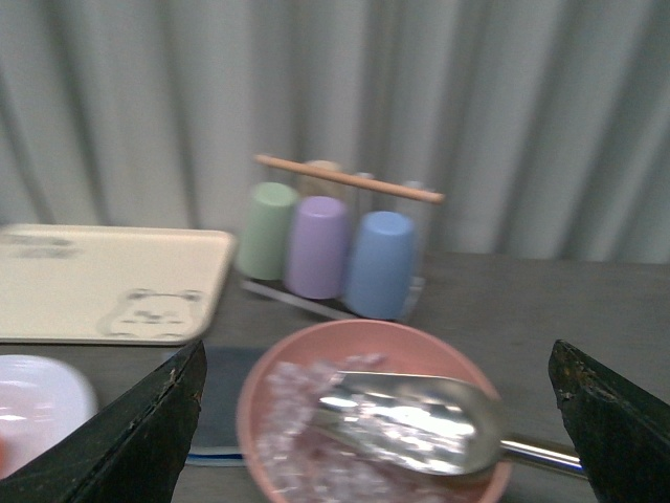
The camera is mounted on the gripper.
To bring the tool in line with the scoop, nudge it right.
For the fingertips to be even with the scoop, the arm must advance 0.132 m.
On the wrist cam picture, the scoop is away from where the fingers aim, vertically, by 0.196 m down.
